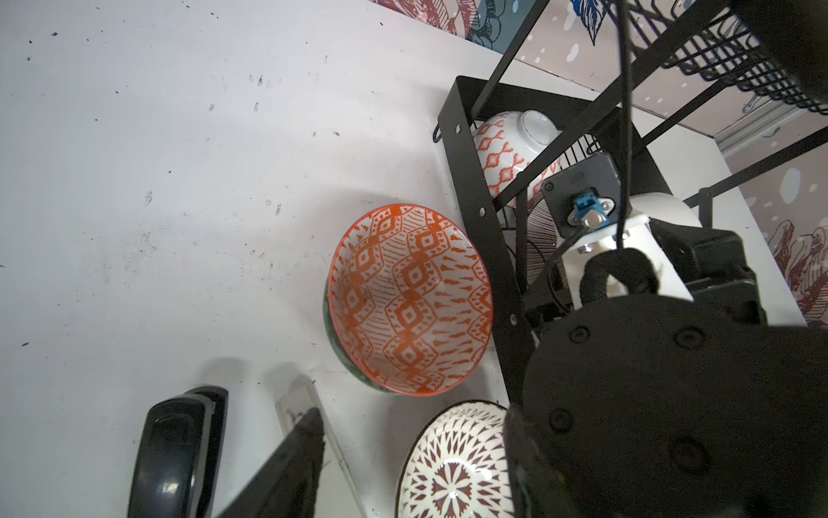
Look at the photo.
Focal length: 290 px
Q: Identify whether the end effector should move up or down in the wrist image to point at the dish rack at (694, 35).
A) down
B) up
A: B)
Q: My fingers vs the dish rack at (694, 35): how far apart, left to right?
A) 130 millimetres right
B) 130 millimetres left
A: A)
Q: What's the approach-axis offset to the dish rack at (694, 35) from the fingertips?
A) 641 millimetres
B) 96 millimetres
C) 181 millimetres
D) 341 millimetres
A: B)
Q: How far should the end effector advance along its axis to be level with the bowl at (409, 290)?
A) 71 millimetres
B) 267 millimetres
C) 138 millimetres
D) 37 millimetres
A: C)
